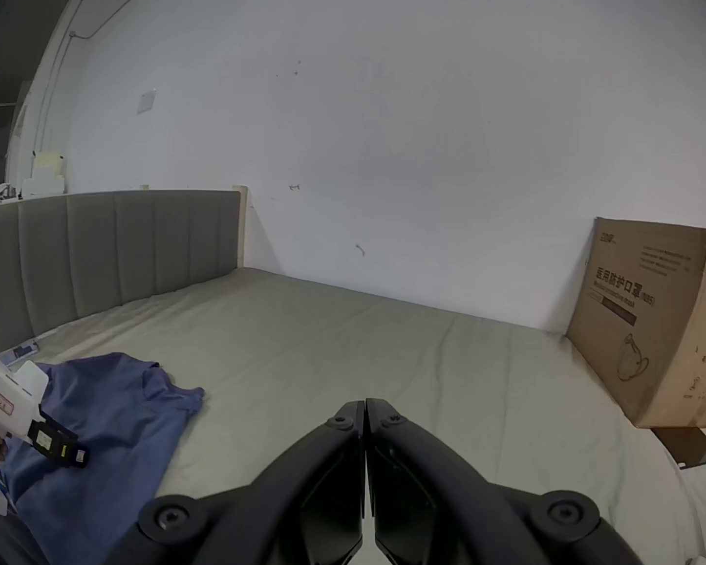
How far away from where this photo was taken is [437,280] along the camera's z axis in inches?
41.55

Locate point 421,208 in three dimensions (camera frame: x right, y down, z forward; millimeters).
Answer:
(258, -282, 1011)

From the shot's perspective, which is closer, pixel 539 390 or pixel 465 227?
pixel 539 390

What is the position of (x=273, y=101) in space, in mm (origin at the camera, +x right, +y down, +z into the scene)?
(-381, -834, 1086)

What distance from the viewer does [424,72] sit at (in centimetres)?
86.5

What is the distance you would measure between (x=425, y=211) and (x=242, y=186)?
0.847 m

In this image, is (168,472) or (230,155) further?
(230,155)

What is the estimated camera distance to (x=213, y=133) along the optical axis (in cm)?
121.9

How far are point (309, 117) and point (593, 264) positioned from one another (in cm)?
130.5

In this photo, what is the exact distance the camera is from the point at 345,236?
44.59 inches

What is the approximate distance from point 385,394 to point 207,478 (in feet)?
1.169

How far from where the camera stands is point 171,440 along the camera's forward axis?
32.2 centimetres

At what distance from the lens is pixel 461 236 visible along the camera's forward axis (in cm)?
98.7

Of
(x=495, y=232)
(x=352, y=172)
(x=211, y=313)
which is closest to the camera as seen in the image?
(x=211, y=313)

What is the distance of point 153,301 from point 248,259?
0.594m

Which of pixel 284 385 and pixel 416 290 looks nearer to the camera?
pixel 284 385

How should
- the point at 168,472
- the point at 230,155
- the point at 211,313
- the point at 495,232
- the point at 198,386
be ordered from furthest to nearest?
1. the point at 230,155
2. the point at 495,232
3. the point at 211,313
4. the point at 198,386
5. the point at 168,472

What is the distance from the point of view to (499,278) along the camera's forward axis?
0.975 m

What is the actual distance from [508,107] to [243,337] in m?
1.177

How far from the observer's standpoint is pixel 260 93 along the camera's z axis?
1093mm

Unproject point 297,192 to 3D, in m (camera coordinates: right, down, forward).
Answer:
(-0.244, -0.387, 1.152)

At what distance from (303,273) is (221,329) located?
23.30 inches

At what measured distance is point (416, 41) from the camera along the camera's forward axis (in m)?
0.834
